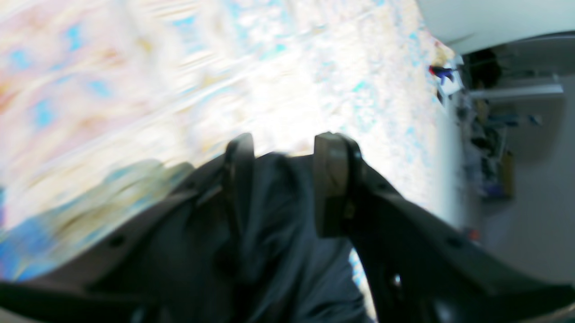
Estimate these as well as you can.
Depth of the surface at (356, 51) from the viewer? Give it in inches. Round it. Say it as you would aloud.
Answer: sixteen inches
Range to the surface at (87, 110)? Give it in inches. Round it. Say it as you would aloud.
Answer: six inches
Work out how far the surface at (119, 222) is from the camera's viewpoint. Give it in inches. Round it. Say it as you would aloud.
Answer: six inches
Does the camera see the surface at (438, 82) at a greater distance than the surface at (340, 144)?
Answer: yes
Please give distance of the surface at (438, 82) from the surface at (342, 73). Give it in inches. Round it. Say it as you would aloud.
Answer: twenty-five inches
Next: depth of the surface at (342, 73) minus depth of the surface at (187, 89). Give it in inches. Round it. Say it as you would aloud.
Answer: seven inches
